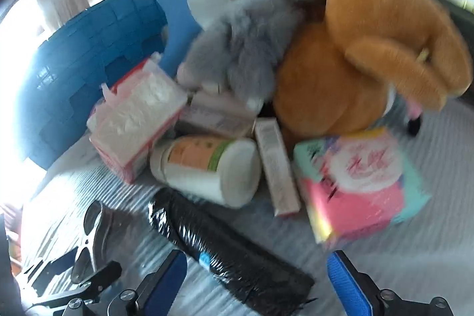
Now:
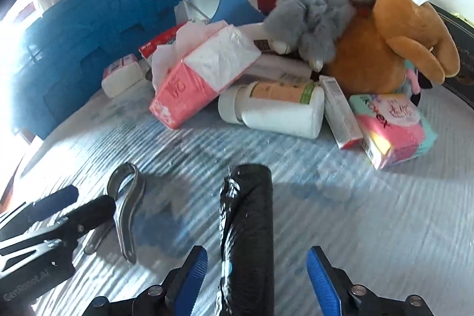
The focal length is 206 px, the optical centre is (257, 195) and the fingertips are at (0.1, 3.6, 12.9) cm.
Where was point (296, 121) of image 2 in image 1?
[209, 191]
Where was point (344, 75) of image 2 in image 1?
[288, 115]
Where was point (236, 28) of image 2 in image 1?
[162, 74]
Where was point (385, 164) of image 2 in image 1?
[333, 248]
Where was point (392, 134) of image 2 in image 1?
[340, 211]
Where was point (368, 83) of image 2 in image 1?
[320, 125]
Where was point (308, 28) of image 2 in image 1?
[232, 58]
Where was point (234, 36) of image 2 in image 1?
[153, 88]
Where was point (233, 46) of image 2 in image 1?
[150, 101]
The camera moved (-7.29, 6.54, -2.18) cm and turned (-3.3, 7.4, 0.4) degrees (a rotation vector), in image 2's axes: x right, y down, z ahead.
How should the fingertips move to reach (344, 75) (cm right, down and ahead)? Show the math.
Match in image 1: (288, 115)
Lens distortion: too large to triangulate
Depth ≈ 17.4 cm
Right of the camera ≈ 9.0 cm
Down from the camera ≈ -12.4 cm
Offset = (right, down, depth) - fingertips = (9.0, -12.4, 17.4) - (0.1, 3.6, 12.9) = (8.9, -16.0, 4.5) cm
Would closing now pinch that exact spot? no
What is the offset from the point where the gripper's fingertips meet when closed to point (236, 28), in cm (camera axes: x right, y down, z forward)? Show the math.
Match in image 1: (162, 74)
Lens distortion: too large to triangulate
Depth ≈ 15.8 cm
Right of the camera ≈ -2.2 cm
Down from the camera ≈ -16.9 cm
Offset = (right, down, depth) - fingertips = (-2.2, -16.9, 15.8) - (0.1, 3.6, 12.9) = (-2.3, -20.5, 2.9) cm
Would closing now pinch that exact spot? no
